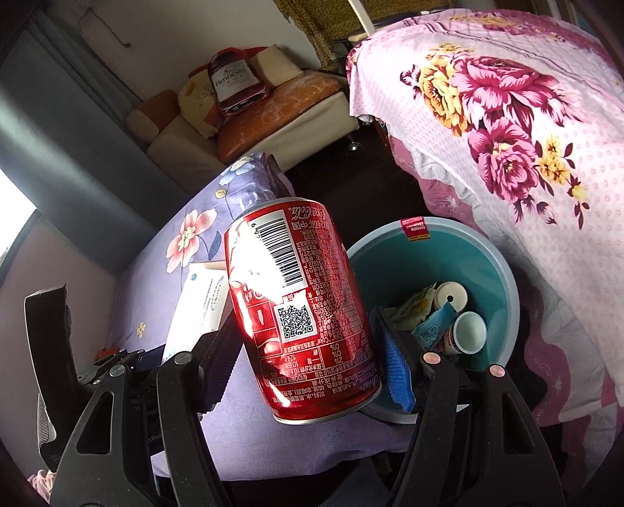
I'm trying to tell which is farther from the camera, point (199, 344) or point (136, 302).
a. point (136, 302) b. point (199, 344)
a
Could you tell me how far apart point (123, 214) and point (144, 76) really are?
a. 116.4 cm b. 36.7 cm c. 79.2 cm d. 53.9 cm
a
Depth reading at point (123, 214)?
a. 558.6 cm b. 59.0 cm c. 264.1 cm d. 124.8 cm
b
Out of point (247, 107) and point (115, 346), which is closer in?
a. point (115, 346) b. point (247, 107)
a
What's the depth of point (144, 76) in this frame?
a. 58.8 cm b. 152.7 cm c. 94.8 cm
c
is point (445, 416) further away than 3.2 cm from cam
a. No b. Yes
b
